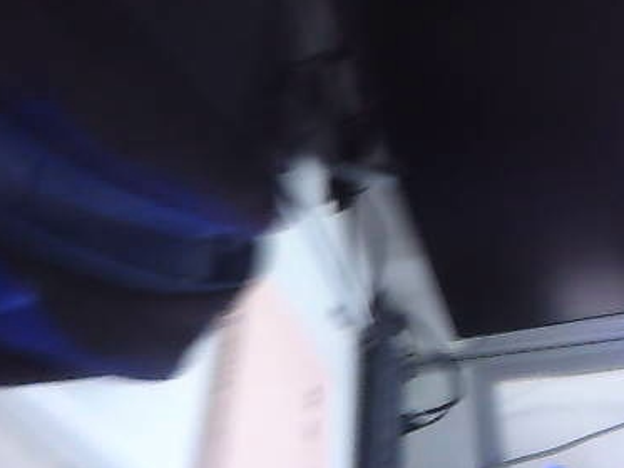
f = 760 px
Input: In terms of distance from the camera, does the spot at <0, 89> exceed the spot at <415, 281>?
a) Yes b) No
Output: b) No
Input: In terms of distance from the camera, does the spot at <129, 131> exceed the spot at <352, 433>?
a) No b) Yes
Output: a) No
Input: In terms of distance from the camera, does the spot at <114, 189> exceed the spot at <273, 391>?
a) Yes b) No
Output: b) No
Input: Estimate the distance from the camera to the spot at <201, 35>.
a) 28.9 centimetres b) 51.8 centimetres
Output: a) 28.9 centimetres
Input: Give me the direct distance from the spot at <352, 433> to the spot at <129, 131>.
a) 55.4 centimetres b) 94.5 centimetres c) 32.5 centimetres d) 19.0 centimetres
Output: a) 55.4 centimetres
